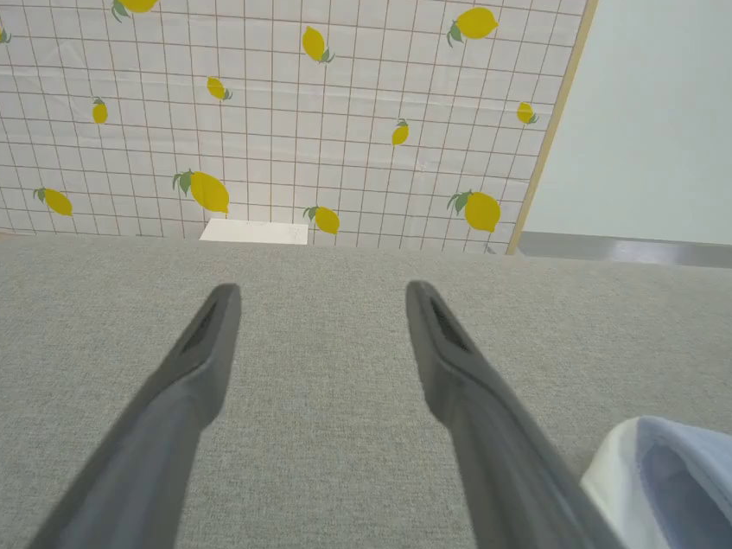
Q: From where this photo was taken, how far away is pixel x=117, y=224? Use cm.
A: 87.8 centimeters
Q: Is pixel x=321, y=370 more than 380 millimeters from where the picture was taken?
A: No
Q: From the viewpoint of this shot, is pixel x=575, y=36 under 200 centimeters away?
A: Yes
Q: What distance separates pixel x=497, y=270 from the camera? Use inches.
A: 16.4 inches
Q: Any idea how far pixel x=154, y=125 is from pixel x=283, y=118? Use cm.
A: 26.0 centimeters
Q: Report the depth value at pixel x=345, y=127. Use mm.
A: 825 millimeters
